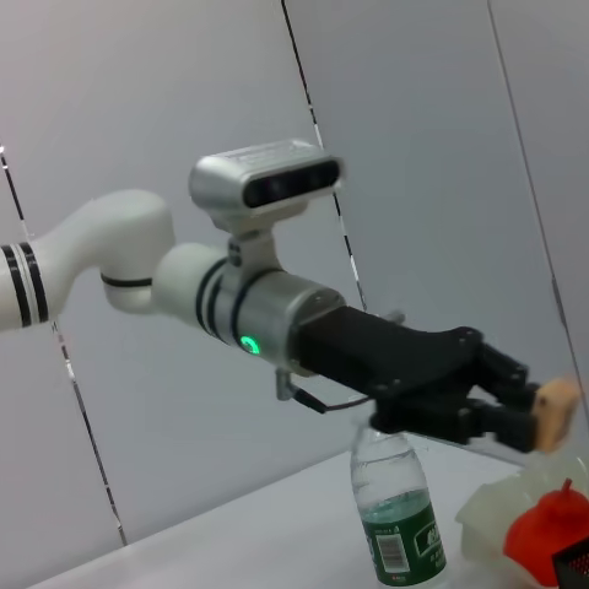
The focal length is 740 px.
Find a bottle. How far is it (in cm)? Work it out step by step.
Position in the image: (387, 475)
Opposite edges: (361, 517), (430, 499)
Size in pixels = √((430 - 361)² + (517 - 499)²) = 71 px
Real size ≈ 5.7 cm
Distance = focal length · real size / size in pixels = 740 · 5.7 / 71 = 59.4 cm
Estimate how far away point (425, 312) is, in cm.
93.6
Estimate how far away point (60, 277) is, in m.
0.555
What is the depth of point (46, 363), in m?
0.903
